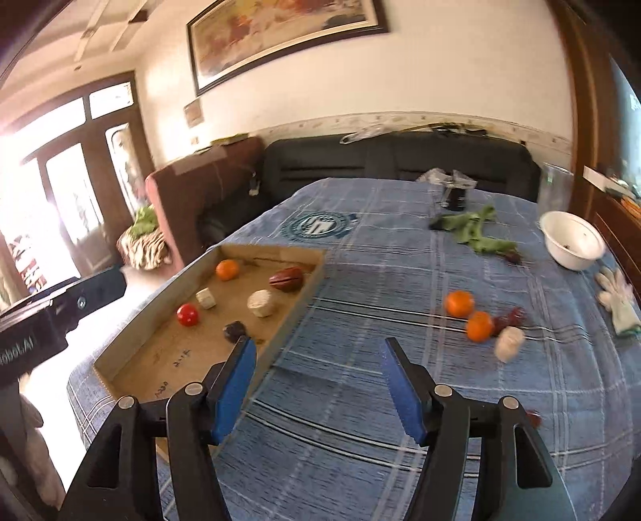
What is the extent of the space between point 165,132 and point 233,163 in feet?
5.82

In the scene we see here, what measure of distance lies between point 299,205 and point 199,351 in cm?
44.0

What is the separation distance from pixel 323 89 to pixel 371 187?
126.7cm

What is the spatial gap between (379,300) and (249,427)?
204mm

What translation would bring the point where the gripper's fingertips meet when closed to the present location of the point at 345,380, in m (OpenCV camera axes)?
(0.026, 0.059, 0.085)

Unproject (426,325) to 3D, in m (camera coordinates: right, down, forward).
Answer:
(0.121, 0.053, 0.249)

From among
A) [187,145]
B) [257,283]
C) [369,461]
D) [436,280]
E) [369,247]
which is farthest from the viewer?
[187,145]

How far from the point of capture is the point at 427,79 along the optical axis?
3.296 ft

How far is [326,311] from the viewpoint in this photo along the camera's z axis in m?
0.29

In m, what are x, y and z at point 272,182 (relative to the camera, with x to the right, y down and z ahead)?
(-0.315, -0.665, 1.638)

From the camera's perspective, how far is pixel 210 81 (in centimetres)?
160.1

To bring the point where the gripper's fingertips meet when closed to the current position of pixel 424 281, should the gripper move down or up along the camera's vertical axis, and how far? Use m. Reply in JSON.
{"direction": "up", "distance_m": 0.031}

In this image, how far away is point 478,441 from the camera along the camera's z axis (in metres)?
0.13

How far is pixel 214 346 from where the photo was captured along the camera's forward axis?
0.26 m

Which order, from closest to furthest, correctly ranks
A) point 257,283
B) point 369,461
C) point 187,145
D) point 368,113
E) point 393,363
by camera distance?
point 393,363 < point 369,461 < point 257,283 < point 368,113 < point 187,145

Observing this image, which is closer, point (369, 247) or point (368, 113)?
point (369, 247)

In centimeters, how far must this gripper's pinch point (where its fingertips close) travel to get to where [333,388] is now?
10.4

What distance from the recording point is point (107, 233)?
2.23 m

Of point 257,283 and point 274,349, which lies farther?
point 257,283

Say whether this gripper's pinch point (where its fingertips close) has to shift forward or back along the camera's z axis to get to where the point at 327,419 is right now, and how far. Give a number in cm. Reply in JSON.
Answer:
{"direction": "forward", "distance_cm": 5.5}

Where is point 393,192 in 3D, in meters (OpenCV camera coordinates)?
(0.200, -0.218, 0.594)

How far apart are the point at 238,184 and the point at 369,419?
1.77 meters

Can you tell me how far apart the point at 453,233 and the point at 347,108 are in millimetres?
1436

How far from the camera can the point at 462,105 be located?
999 millimetres

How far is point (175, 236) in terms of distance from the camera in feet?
4.55

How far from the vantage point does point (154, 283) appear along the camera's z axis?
189.3cm

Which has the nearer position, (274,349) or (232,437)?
(232,437)
